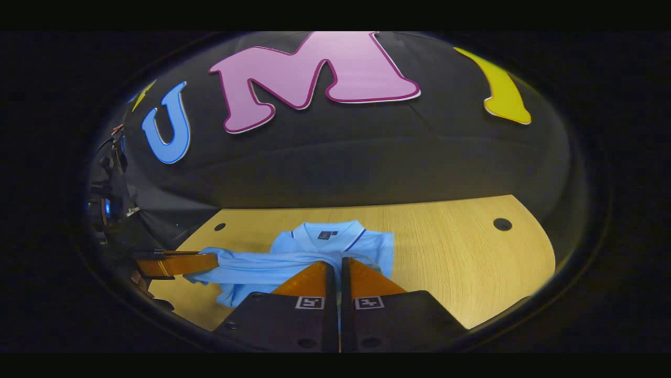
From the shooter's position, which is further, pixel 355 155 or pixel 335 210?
pixel 335 210

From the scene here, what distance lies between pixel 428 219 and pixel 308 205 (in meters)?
0.363

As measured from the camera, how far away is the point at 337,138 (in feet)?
0.966

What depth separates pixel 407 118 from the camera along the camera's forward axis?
9.04 inches

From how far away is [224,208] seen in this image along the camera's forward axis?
2.078ft

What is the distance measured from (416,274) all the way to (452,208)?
0.264 m

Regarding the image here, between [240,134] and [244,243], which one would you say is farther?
[244,243]

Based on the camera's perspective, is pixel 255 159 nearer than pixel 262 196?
Yes

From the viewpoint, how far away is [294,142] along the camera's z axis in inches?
12.25

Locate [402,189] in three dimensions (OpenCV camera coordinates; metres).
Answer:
(0.172, -0.036, 0.385)

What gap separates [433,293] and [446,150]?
325 mm

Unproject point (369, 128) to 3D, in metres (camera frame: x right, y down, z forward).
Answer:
(0.063, -0.156, 0.266)

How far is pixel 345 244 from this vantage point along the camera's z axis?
0.348 metres

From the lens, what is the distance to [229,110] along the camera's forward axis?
0.230m

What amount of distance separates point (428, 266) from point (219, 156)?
61.0 cm

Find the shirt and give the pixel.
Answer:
(310, 257)

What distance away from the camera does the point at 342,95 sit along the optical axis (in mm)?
213

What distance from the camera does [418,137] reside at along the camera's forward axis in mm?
257
